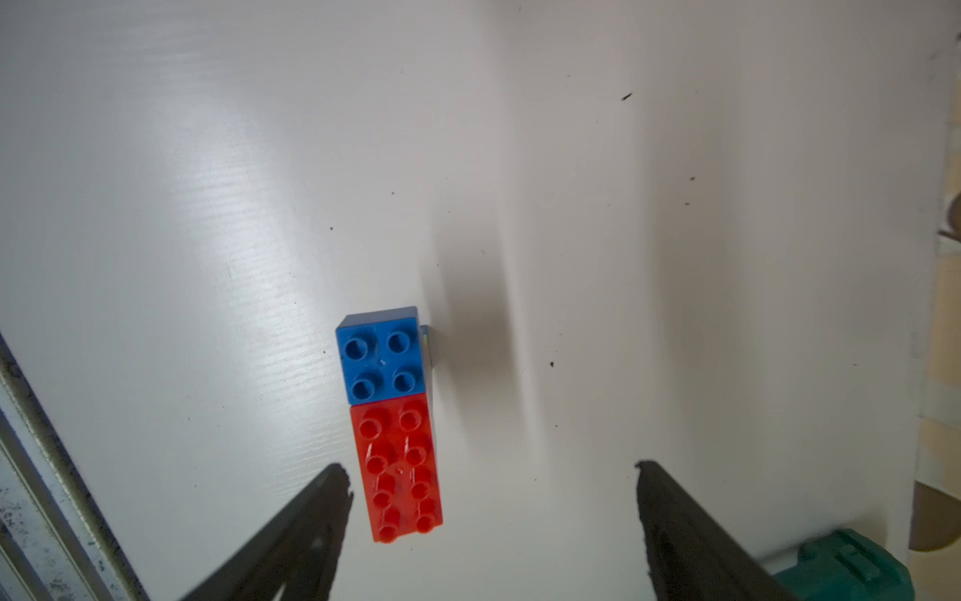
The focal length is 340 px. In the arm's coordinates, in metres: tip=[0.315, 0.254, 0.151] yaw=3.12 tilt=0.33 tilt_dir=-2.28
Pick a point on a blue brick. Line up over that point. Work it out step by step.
Blue brick: pixel (378, 343)
Spot straight below the gripper: (440, 327)
Offset right in the image: about -0.033 m
Offset up in the image: about 0.025 m, after correcting for the viewing angle (in raw pixels, the point is below the landing spot)
Image right, in the arm's axes = (cos(yaw), sin(yaw)) = (cos(3.12), sin(3.12)) = (-1.000, 0.022)
Image up, in the arm's axes = (-sin(yaw), cos(yaw)) = (-0.022, -1.000)
Move = offset right * image right + offset up * image up = -0.033 * (-1.000, 0.022) + 0.025 * (-0.022, -1.000) = (0.032, -0.026) m
Target = tip + move = (0.315, 0.254) + (0.032, -0.026) = (0.347, 0.228) m
Distance to move = sqrt(0.032^2 + (-0.026)^2) = 0.041 m
Already lined up (within 0.02 m)? 0.041 >= 0.02, so no
